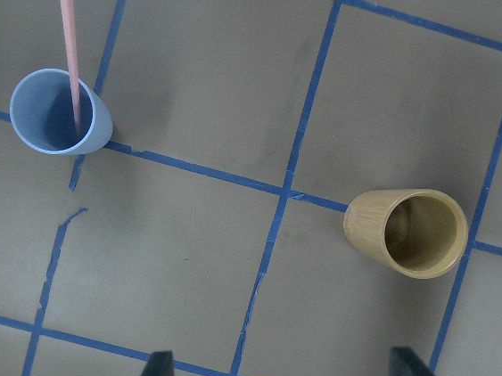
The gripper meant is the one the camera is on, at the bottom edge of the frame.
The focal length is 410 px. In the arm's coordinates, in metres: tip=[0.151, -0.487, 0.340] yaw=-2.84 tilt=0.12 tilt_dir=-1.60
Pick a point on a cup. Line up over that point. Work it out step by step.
Cup: pixel (412, 229)
Going straight down, the gripper lands at: (249, 262)
Gap right in the picture ≈ 0.190 m
Gap up in the picture ≈ 0.036 m
Picture right, in the arm's axes = (cos(yaw), sin(yaw)) = (cos(-2.84), sin(-2.84)) = (-0.955, -0.297)
Picture up, in the arm's axes = (-sin(yaw), cos(yaw)) = (0.297, -0.955)
Move = gap right × picture right + gap up × picture up = 0.190 × (-0.955, -0.297) + 0.036 × (0.297, -0.955) = (-0.171, -0.091) m
Target = tip + move = (0.151, -0.487) + (-0.171, -0.091) = (-0.020, -0.578) m
Length of the move = √((-0.171)² + (-0.091)²) = 0.194 m
Lined up to begin with (within 0.02 m)? 0.194 ≥ 0.02, so no
